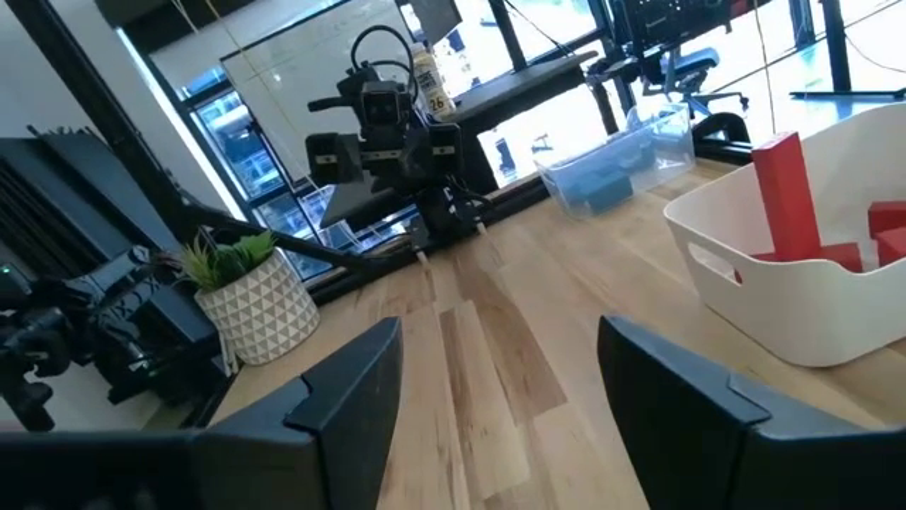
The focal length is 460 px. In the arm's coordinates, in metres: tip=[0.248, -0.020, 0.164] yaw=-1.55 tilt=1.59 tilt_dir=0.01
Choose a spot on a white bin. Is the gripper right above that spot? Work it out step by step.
White bin: at (818, 312)
Spot straight below the gripper: below the picture
Error right in the picture ~ 0.147 m
Error up in the picture ~ 0.130 m
Picture right, in the arm's axes = (cos(yaw), sin(yaw)) = (cos(-1.55), sin(-1.55)) = (0.021, -1.000)
Picture up, in the arm's axes = (-sin(yaw), cos(yaw)) = (1.000, 0.021)
Move = error right * picture right + error up * picture up = 0.147 * (0.021, -1.000) + 0.130 * (1.000, 0.021) = (0.133, -0.144) m
Goal = tip + move = (0.248, -0.020) + (0.133, -0.144) = (0.381, -0.164) m
Distance to move = sqrt(0.133**2 + (-0.144)**2) = 0.196 m
Lined up (within 0.02 m)? 0.196 >= 0.02, so no
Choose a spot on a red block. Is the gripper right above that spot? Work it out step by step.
Red block: at (779, 157)
Spot straight below the gripper: below the picture
Error right in the picture ~ 0.192 m
Error up in the picture ~ 0.215 m
Picture right, in the arm's axes = (cos(yaw), sin(yaw)) = (cos(-1.55), sin(-1.55)) = (0.021, -1.000)
Picture up, in the arm's axes = (-sin(yaw), cos(yaw)) = (1.000, 0.021)
Move = error right * picture right + error up * picture up = 0.192 * (0.021, -1.000) + 0.215 * (1.000, 0.021) = (0.219, -0.187) m
Goal = tip + move = (0.248, -0.020) + (0.219, -0.187) = (0.467, -0.207) m
Distance to move = sqrt(0.219**2 + (-0.187)**2) = 0.288 m
Lined up (within 0.02 m)? 0.288 >= 0.02, so no
